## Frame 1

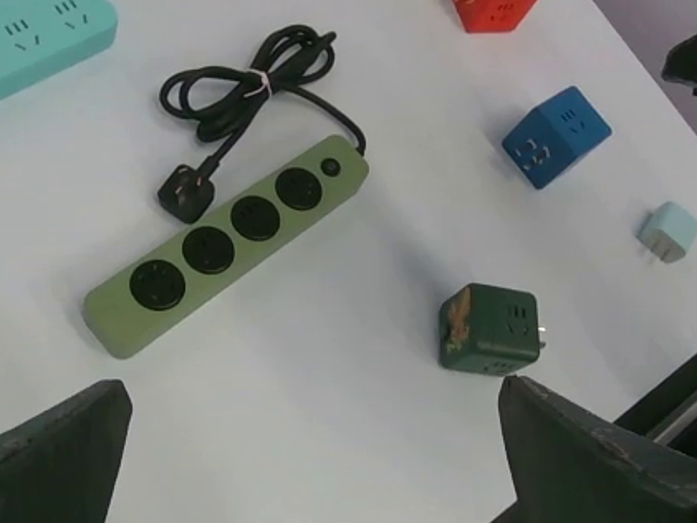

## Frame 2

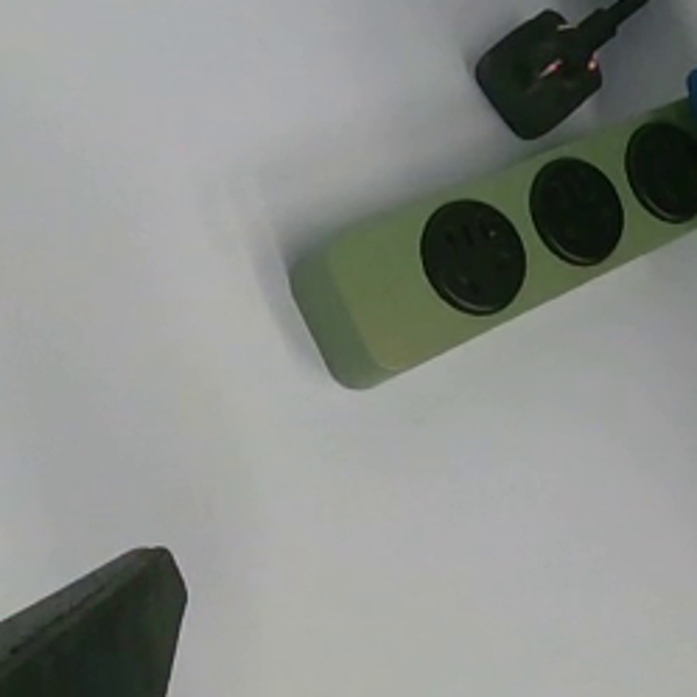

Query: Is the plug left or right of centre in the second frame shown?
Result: right
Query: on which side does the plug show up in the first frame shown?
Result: left
